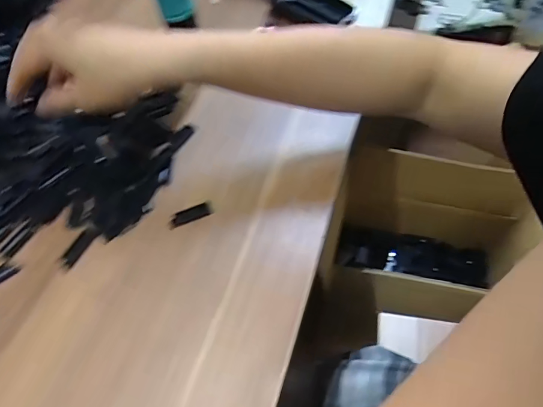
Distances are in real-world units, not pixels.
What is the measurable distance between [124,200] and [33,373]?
0.144m

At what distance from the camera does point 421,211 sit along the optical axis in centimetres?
86.1

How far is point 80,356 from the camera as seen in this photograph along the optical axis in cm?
29.6

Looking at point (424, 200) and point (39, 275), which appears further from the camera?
point (424, 200)

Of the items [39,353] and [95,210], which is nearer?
[39,353]

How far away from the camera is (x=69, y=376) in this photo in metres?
0.289

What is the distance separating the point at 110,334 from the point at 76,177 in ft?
0.475

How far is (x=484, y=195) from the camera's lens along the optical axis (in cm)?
76.3

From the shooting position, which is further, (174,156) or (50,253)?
(174,156)

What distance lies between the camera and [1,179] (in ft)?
1.197

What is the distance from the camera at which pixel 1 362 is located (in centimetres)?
28.7

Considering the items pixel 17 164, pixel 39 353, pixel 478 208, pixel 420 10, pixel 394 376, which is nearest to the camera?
pixel 39 353

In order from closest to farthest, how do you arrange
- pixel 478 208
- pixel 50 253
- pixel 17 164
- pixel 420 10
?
pixel 50 253 → pixel 17 164 → pixel 478 208 → pixel 420 10

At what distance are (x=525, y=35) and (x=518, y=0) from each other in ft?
0.528

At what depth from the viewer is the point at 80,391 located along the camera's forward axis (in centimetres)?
28.5

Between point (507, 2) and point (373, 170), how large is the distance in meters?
0.643

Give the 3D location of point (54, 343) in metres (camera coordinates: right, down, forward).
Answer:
(-0.157, 0.102, 0.298)

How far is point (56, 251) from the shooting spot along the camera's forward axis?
1.079ft

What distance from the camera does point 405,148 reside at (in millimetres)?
731

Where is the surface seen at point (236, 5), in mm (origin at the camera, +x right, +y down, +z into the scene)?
(-44, -255, 528)

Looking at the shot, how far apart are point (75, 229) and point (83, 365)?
0.360 ft

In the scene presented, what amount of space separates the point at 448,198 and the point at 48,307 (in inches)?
28.63

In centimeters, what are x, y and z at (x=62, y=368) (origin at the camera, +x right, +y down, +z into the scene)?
(-14.9, 11.8, 29.1)
